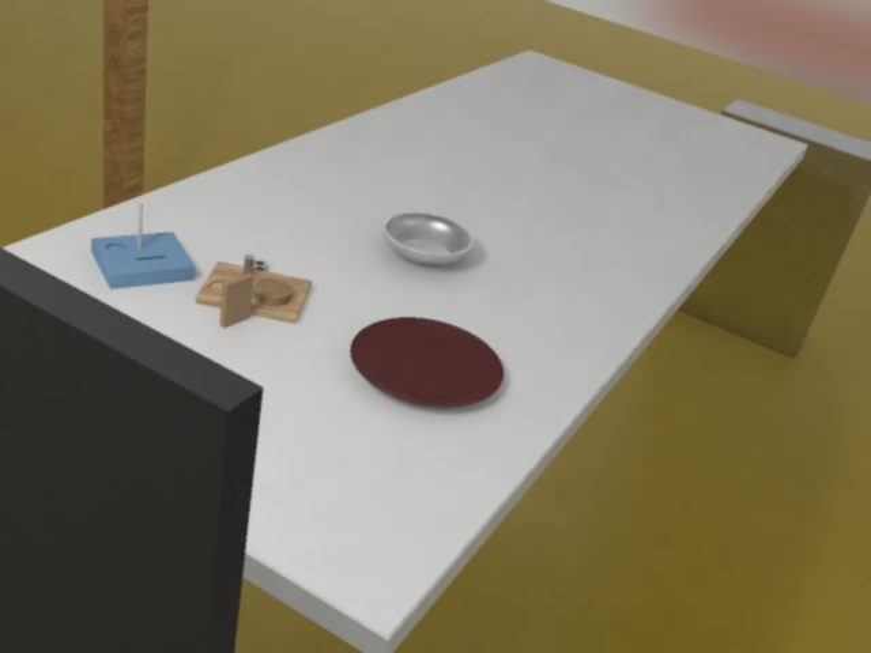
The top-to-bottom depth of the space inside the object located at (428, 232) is 1.0 in.
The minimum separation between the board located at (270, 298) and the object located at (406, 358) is 2.6 in.
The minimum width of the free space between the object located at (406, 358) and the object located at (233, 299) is 4.4 in.
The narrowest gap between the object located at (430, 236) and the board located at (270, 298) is 4.7 in.
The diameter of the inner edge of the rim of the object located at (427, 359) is 6.1 in.
